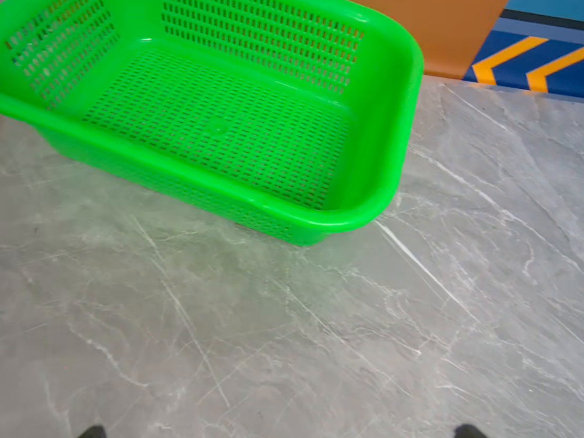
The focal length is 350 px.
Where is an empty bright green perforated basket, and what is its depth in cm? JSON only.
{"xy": [405, 115], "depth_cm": 30.3}
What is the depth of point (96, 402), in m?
0.268
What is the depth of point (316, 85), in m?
0.431
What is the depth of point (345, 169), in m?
0.382
